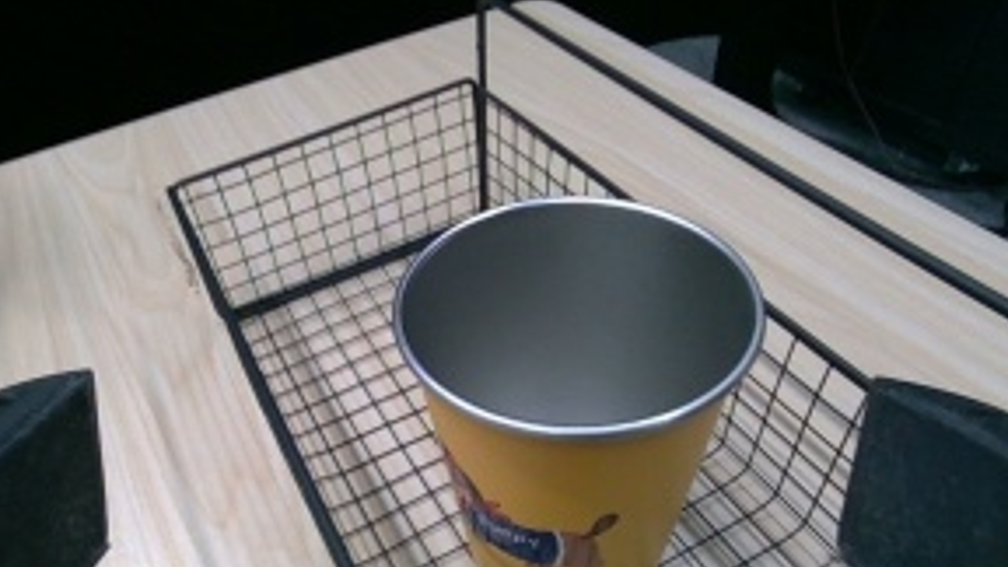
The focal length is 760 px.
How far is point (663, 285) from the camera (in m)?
0.203
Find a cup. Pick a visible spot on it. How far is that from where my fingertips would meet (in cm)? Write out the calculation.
Where the fingertips would meet: at (454, 383), depth ≈ 11.2 cm
Cup: at (568, 432), depth ≈ 15.1 cm
Forward = object depth - fingertip depth = 15.1 - 11.2 = 3.9 cm
Right of the fingertips ≈ 2.6 cm
Down from the fingertips ≈ 1.2 cm
Total distance = sqrt(forward^2 + right^2 + down^2) = sqrt(3.9^2 + 2.6^2 + 1.2^2) = 4.8 cm
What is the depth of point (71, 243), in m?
0.429
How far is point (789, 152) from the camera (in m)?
0.408
